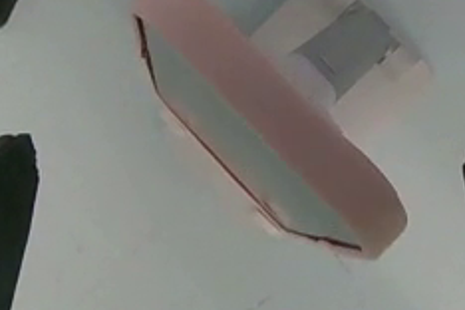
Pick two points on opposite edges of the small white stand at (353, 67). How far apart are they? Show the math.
Actual span ≈ 6.7 cm
Edge pixels: (289, 1), (400, 115)
Apparent span = √((400 - 289)² + (115 - 1)²) = 159 px
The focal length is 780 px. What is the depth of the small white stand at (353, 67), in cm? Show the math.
Distance = focal length × actual span / apparent span = 780 × 6.7 / 159 = 32.9 cm
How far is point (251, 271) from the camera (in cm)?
35.1
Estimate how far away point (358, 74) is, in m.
0.325
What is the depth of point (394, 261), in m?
0.333
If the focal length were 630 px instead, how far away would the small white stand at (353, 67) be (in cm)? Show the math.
Distance = focal length × actual span / apparent span = 630 × 6.7 / 159 = 26.5 cm
